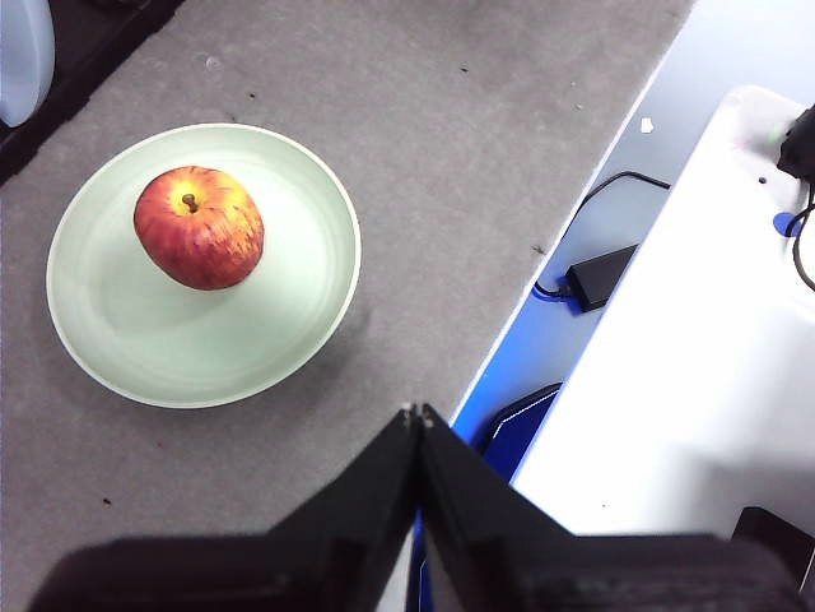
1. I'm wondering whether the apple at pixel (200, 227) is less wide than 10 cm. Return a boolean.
True
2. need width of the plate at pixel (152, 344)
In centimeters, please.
19.9 cm
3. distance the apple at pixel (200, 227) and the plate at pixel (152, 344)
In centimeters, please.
9.5 cm
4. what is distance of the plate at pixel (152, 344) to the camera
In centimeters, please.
37.7 cm
